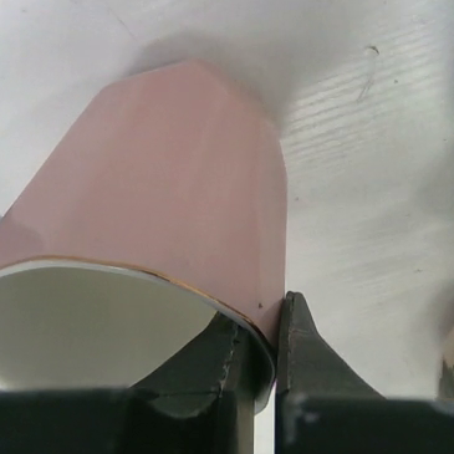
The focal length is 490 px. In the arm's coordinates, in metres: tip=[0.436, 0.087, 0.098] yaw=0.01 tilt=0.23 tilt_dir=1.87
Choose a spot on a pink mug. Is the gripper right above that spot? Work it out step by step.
Pink mug: at (158, 195)
Where the gripper would land: (290, 163)
Offset right in the image ≈ -0.025 m
Offset up in the image ≈ 0.043 m, after correcting for the viewing angle (in raw pixels, the point is below the landing spot)
Image right, in the arm's axes = (cos(yaw), sin(yaw)) = (cos(0.01), sin(0.01)) = (1.000, 0.010)
Image up, in the arm's axes = (-sin(yaw), cos(yaw)) = (-0.010, 1.000)
Move = offset right × image right + offset up × image up = -0.025 × (1.000, 0.010) + 0.043 × (-0.010, 1.000) = (-0.025, 0.043) m
New position = tip + move = (0.436, 0.087) + (-0.025, 0.043) = (0.411, 0.130) m
Length of the move = √((-0.025)² + 0.043²) = 0.050 m
Lined up (within 0.02 m)? 0.050 ≥ 0.02, so no
